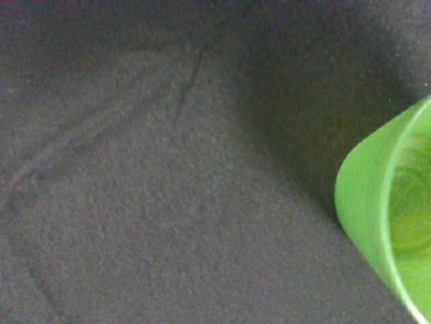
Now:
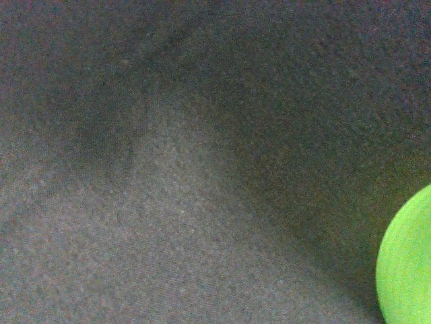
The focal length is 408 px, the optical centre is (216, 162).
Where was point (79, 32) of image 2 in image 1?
[155, 16]
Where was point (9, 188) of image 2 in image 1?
[100, 115]
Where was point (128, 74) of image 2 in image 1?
[185, 47]
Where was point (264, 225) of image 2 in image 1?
[266, 154]
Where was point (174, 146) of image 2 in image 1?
[211, 97]
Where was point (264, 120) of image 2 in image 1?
[272, 85]
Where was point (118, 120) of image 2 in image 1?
[176, 77]
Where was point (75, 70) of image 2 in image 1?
[150, 41]
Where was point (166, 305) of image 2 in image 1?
[197, 200]
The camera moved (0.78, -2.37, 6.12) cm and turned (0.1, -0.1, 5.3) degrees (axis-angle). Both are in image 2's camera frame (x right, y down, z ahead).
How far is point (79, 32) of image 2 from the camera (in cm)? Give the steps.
In image 1: (155, 16)
Lens distortion: small
With the camera's turn undone = (155, 16) rotated by (-0.1, 0.1, -5.3) degrees = (143, 23)
Parallax in x = 143 − 79 = 64 px
Pixels from centre = 143 − 216 = -73 px
Depth = (focal length × move right − pixels from centre × move ahead) ÷ parallax = (408 × 0.78 − (-73) × 6.12) ÷ 64 = (318.24 − (-446.76)) ÷ 64 = 765 ÷ 64 = 12.0 cm
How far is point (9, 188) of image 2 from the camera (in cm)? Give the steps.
In image 1: (100, 115)
Lens distortion: small
With the camera's turn undone = (100, 115) rotated by (-0.1, 0.1, -5.3) degrees = (97, 127)
Parallax in x = 97 − 9 = 88 px
Pixels from centre = 97 − 216 = -119 px
Depth = (focal length × move right − pixels from centre × move ahead) ÷ parallax = (408 × 0.78 − (-119) × 6.12) ÷ 88 = (318.24 − (-728.28)) ÷ 88 = 1046.52 ÷ 88 = 11.9 cm
